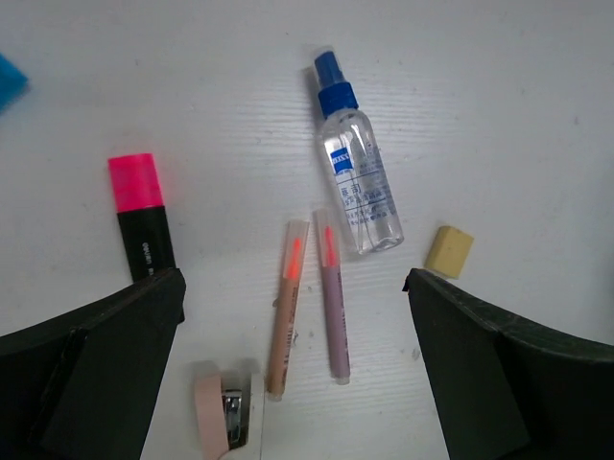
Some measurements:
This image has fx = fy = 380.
If the pink pen at (327, 234) were pushed sideways until it fit snugly against the tan eraser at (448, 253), which way would it travel in the photo, left or right? right
Would the centre of the photo get closer to the tan eraser if the tan eraser were nudged slightly leftward? yes
